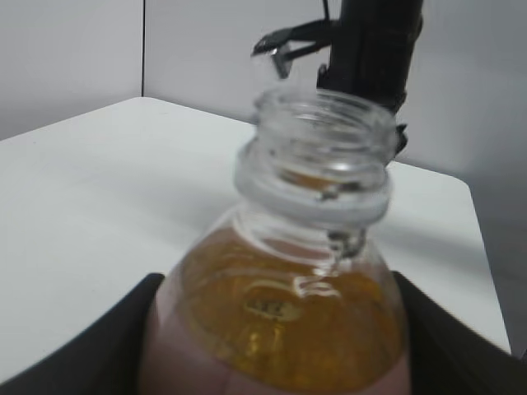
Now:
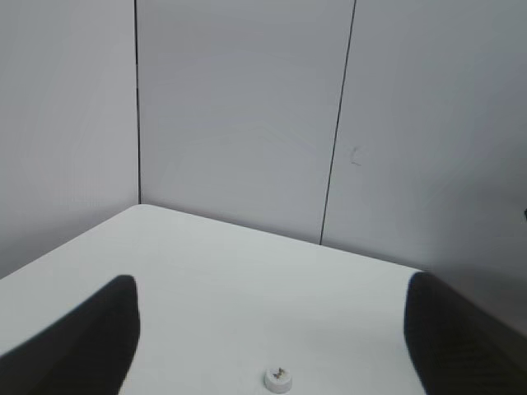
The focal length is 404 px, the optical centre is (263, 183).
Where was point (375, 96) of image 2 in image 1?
out of view
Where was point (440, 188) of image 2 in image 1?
[484, 79]
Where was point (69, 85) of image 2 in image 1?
out of view
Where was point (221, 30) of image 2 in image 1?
out of view
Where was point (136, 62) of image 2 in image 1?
out of view
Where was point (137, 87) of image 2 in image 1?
out of view
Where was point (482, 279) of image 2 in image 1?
[514, 185]
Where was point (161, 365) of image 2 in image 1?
[166, 237]
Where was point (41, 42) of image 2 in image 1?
out of view
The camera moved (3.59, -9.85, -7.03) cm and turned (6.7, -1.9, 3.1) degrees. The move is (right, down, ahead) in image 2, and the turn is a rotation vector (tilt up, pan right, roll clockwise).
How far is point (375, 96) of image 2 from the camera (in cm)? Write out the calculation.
In image 1: out of view, so can't triangulate
Depth by eye ≈ 60.5 cm
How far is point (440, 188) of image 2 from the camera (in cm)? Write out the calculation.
In image 1: (484, 79)
Lens distortion: small
Without the rotation = (484, 79) rotated by (-6.7, 1.9, -3.1) degrees = (491, 115)
Parallax in y = 115 - 188 = -73 px
Pixels from centre = 115 - 183 = -68 px
Depth = (focal length · move down - pixels from centre · move ahead) / parallax = (404 · (-9.85) - (-68) · (-7.03)) / (-73) = (-3979.4 - 478.04) / (-73) = -4457.44 / (-73) = 61.1 cm
